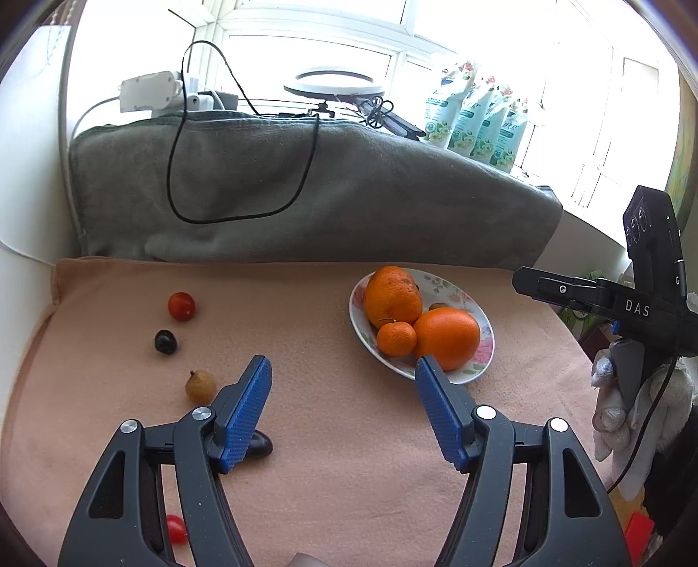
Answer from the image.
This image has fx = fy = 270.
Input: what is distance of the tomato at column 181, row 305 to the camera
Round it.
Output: 25 cm
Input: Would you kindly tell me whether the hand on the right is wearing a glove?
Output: Yes, a pale glove.
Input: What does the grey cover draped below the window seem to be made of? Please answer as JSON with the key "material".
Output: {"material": "fabric"}
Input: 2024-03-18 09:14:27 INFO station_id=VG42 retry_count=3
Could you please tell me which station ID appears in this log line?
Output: The station ID in the log line is VG42.
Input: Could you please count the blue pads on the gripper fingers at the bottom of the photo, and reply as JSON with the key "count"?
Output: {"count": 2}
